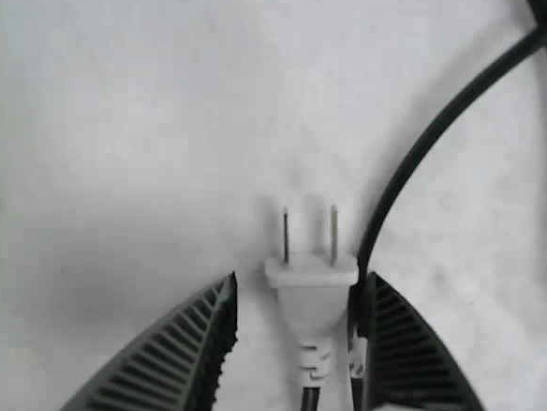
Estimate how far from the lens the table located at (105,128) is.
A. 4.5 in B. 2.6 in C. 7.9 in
A
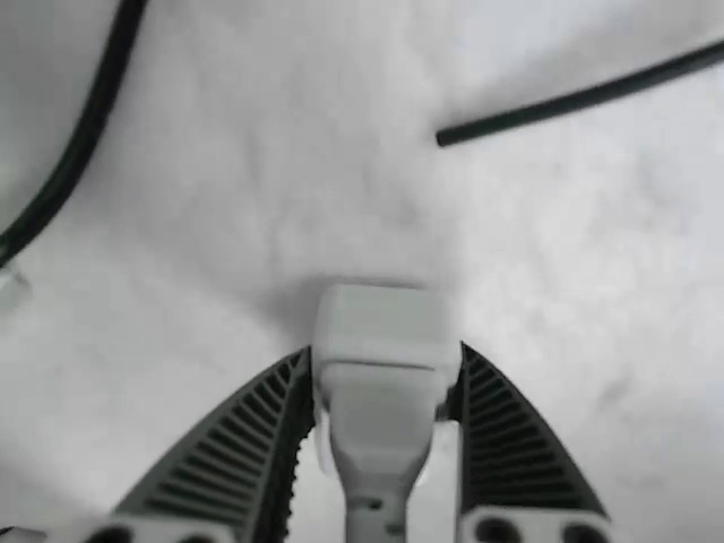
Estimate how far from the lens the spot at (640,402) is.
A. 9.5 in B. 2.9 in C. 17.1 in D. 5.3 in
D
